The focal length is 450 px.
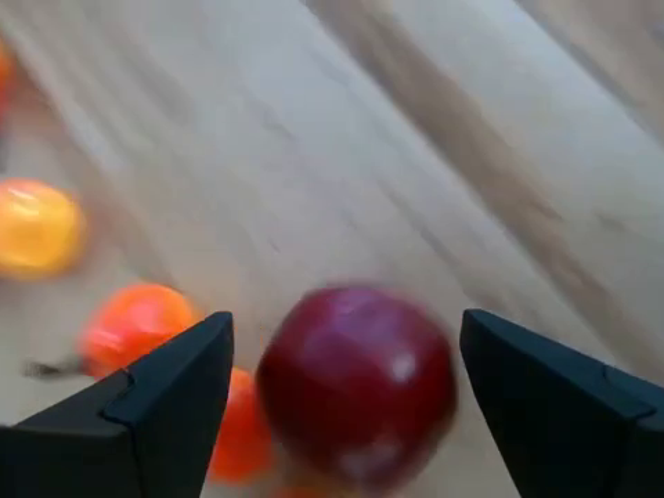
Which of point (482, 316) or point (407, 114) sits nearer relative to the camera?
point (482, 316)

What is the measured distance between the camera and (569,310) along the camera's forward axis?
0.403 ft

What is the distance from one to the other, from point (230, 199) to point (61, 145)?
0.068m

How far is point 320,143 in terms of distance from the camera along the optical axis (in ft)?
0.450

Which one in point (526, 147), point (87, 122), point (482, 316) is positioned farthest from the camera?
point (87, 122)

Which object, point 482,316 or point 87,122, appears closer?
point 482,316

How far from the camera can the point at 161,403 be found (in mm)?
64

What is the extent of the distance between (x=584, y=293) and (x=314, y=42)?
10.7 centimetres

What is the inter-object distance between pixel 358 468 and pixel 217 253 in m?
0.077

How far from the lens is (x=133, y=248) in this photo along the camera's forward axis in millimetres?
148

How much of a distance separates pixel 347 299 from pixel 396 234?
0.030 m

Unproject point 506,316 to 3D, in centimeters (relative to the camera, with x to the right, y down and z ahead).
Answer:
(4.8, 1.9, 12.6)

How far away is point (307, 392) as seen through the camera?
0.100 meters

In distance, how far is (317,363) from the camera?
101 mm

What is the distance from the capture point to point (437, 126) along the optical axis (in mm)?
131

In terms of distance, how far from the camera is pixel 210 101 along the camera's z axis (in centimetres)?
14.4

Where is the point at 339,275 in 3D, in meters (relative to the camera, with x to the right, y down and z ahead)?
(0.002, 0.008, 0.135)

